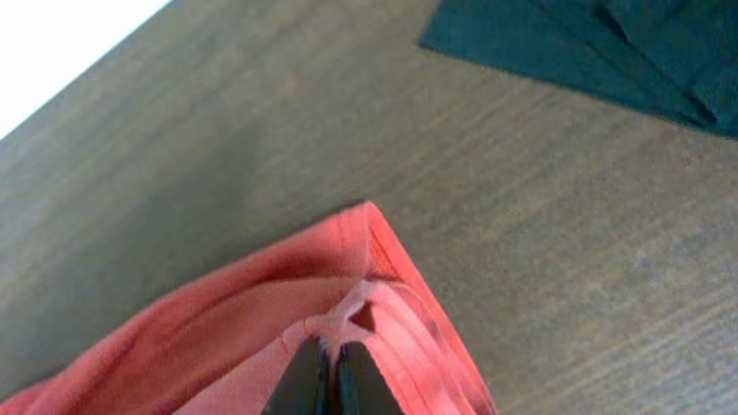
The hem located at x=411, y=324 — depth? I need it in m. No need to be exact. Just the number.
0.22
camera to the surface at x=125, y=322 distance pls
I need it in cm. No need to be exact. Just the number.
28
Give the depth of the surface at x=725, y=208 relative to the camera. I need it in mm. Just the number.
205
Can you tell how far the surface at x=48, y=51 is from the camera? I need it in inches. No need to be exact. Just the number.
14
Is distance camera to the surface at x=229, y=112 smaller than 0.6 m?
yep
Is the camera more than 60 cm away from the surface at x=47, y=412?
nope
